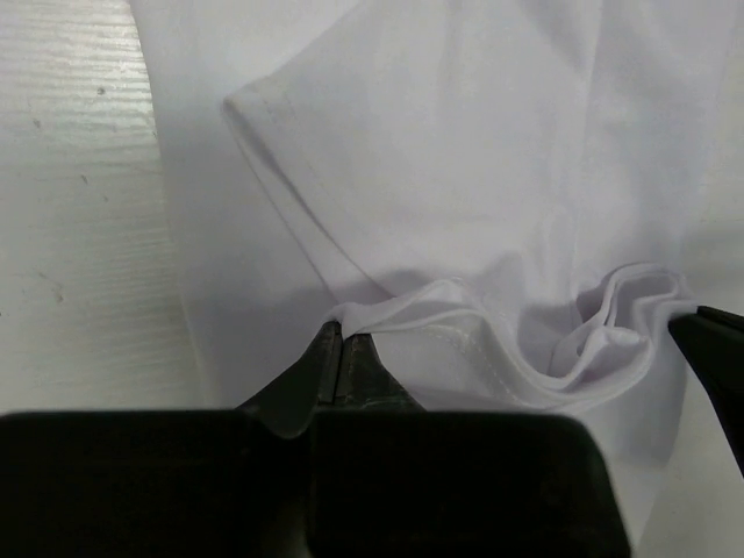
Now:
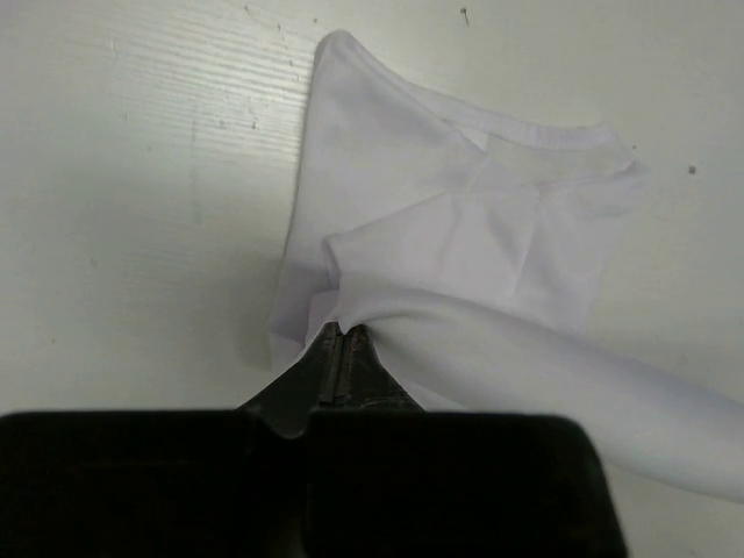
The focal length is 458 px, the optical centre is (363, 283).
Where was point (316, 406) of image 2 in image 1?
on the gripper
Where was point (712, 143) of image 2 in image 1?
out of view
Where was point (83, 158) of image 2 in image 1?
out of view
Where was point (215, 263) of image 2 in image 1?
hidden
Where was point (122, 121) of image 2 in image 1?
out of view
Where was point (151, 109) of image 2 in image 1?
out of view
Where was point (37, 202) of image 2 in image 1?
out of view
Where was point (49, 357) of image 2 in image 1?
out of view
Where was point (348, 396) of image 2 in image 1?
on the gripper
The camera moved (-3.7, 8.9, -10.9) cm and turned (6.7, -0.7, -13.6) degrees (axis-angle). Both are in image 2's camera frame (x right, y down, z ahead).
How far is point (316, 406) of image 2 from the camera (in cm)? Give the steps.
Same point in image 1: it moves with the camera, so can't triangulate
Depth ≈ 8.2 cm
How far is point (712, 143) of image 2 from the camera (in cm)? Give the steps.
Same point in image 1: out of view, so can't triangulate
Depth ≈ 33.0 cm
